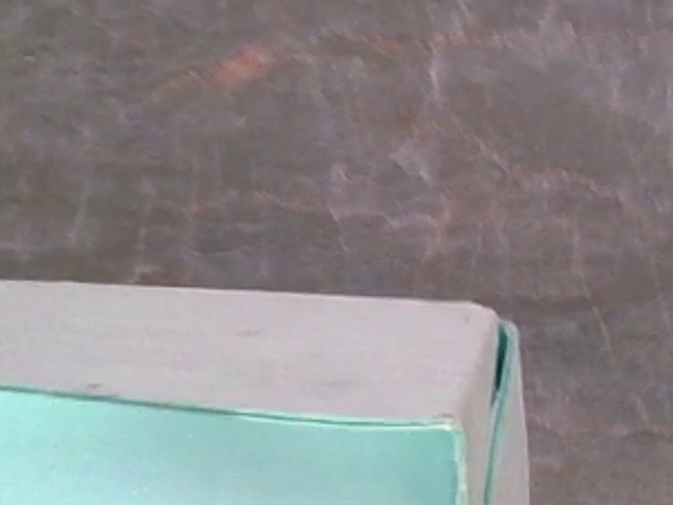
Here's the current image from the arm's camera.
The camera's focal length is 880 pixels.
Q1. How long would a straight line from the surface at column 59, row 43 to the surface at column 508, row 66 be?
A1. It's about 14.7 centimeters.

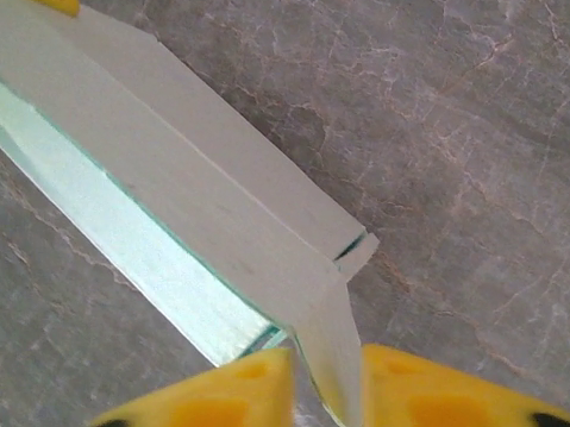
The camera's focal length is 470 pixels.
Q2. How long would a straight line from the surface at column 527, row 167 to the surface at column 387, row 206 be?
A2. It's about 6.5 centimeters.

